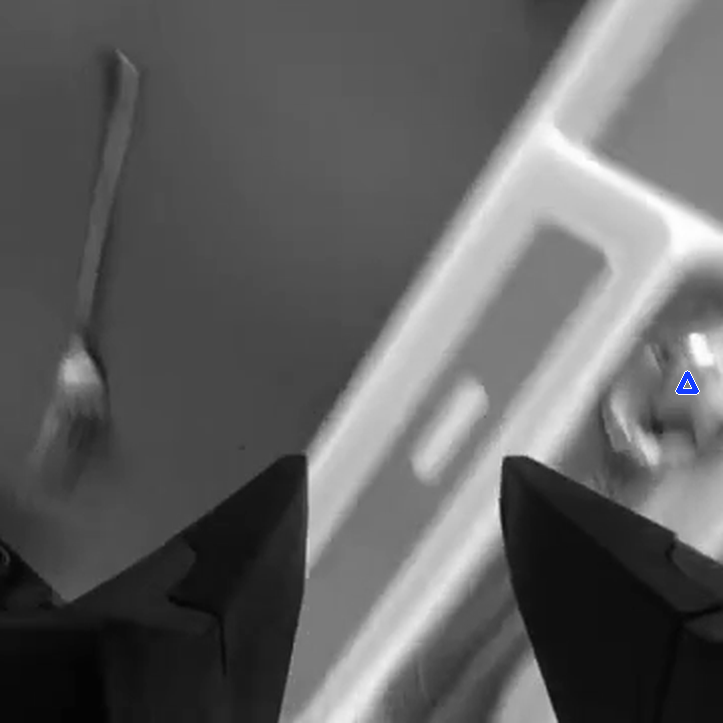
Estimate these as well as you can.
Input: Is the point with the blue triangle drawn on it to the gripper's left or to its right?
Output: Right
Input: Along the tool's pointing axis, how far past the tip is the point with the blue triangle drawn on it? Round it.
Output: 10 cm
